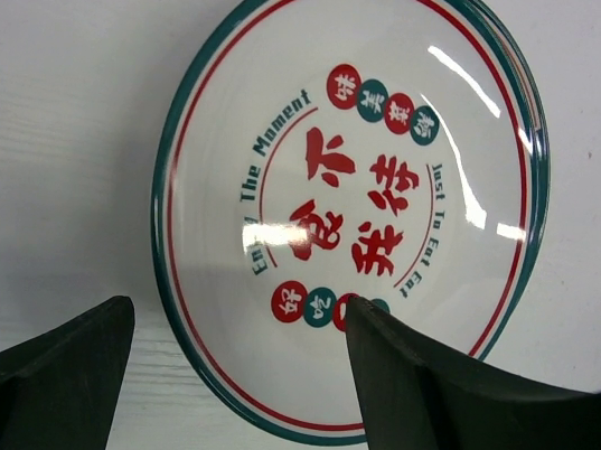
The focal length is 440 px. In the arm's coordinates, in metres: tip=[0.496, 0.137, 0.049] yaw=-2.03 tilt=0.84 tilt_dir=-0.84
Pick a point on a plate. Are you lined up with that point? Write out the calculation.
Plate: pixel (355, 141)
Going straight down, the gripper lands at: (211, 290)
Gap right in the image ≈ 0.067 m
Gap up in the image ≈ 0.061 m
Image right, in the arm's axes = (cos(yaw), sin(yaw)) = (cos(-2.03), sin(-2.03)) = (-0.443, -0.896)
Image up, in the arm's axes = (-sin(yaw), cos(yaw)) = (0.896, -0.443)
Move = gap right × image right + gap up × image up = 0.067 × (-0.443, -0.896) + 0.061 × (0.896, -0.443) = (0.025, -0.087) m
New position = tip + move = (0.496, 0.137) + (0.025, -0.087) = (0.521, 0.050) m
Distance to move = √(0.025² + (-0.087)²) = 0.091 m
Lined up (within 0.02 m)? 0.091 ≥ 0.02, so no
